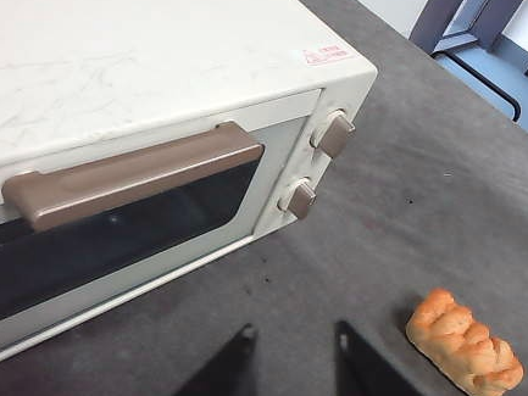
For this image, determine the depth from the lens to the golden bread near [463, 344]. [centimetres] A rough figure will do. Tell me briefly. Estimated at 48cm.
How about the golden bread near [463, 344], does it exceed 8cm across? no
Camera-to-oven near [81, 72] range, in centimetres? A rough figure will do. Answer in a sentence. It's 29cm away.
